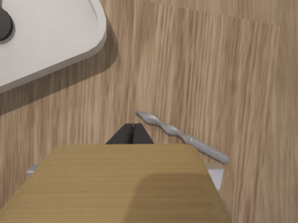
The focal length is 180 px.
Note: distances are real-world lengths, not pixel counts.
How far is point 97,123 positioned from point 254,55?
0.168 m

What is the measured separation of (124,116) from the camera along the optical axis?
16.5 centimetres

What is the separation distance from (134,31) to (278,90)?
0.535ft

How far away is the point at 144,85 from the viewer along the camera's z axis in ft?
0.543

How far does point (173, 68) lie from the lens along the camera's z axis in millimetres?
169

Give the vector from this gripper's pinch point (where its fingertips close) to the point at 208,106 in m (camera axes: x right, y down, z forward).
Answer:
(0.071, -0.021, 0.034)

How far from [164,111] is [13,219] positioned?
0.447 ft

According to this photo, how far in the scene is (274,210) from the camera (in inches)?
8.28

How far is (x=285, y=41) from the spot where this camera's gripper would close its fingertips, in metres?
0.185

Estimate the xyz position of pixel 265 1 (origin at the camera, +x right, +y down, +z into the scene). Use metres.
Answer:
(0.117, -0.111, 0.183)

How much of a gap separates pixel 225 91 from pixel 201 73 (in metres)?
0.031

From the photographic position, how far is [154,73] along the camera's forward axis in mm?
166

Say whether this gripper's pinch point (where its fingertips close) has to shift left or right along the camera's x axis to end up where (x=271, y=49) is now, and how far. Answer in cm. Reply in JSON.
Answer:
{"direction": "right", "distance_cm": 13.8}

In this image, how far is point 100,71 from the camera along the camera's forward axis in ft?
0.514

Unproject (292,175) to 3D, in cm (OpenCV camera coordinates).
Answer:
(16.5, 7.4, 21.0)

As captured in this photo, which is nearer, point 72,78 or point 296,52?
point 72,78

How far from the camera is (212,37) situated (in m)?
0.174

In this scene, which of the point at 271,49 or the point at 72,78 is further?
the point at 271,49

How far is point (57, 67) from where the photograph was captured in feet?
0.466

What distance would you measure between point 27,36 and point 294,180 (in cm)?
30.5

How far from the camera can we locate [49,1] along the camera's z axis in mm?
141

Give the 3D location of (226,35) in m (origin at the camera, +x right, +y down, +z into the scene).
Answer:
(0.075, -0.074, 0.177)

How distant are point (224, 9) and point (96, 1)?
0.120 metres

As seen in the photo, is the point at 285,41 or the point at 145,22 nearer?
the point at 145,22
